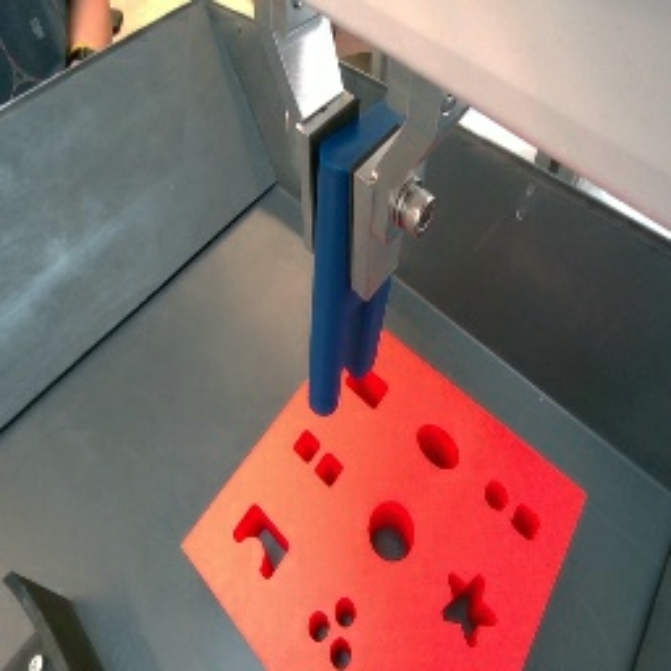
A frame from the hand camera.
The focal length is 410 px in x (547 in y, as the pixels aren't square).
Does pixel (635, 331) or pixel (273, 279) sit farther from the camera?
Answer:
Pixel (273, 279).
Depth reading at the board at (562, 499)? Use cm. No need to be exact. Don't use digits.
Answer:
Thirty-two centimetres.
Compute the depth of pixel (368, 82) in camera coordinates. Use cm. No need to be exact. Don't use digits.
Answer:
Forty-two centimetres.
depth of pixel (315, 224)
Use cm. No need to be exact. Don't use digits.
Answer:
Fourteen centimetres.
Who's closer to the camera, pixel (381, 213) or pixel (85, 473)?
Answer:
Pixel (381, 213).
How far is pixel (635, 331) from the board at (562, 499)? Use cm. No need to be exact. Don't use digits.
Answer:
Thirteen centimetres.
